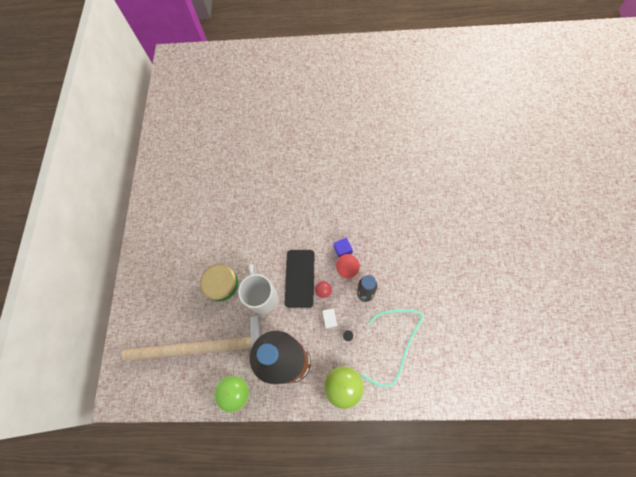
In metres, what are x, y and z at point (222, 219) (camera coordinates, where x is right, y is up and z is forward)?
(-0.247, 0.049, 1.005)

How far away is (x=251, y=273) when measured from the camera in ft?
2.865

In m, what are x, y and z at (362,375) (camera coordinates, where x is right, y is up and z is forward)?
(0.097, -0.302, 0.852)

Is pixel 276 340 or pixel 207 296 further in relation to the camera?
pixel 207 296

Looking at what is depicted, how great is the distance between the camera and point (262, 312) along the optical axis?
35.14 inches

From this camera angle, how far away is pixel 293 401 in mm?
846

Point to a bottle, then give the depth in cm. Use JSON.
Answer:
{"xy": [279, 358], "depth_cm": 60.5}

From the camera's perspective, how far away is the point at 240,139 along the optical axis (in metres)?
1.087

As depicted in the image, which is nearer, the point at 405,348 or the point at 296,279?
the point at 405,348

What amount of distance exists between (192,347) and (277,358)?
359 mm

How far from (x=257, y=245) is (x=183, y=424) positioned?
101.4cm

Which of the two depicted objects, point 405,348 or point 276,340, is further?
point 405,348

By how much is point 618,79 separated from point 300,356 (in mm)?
1169

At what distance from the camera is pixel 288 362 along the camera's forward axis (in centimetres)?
62.5

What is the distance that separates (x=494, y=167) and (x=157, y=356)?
0.952 metres

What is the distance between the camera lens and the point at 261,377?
2.082 feet

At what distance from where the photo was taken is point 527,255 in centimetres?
92.7

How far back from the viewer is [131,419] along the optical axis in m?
0.852

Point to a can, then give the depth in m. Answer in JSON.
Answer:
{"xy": [219, 283], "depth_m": 0.911}
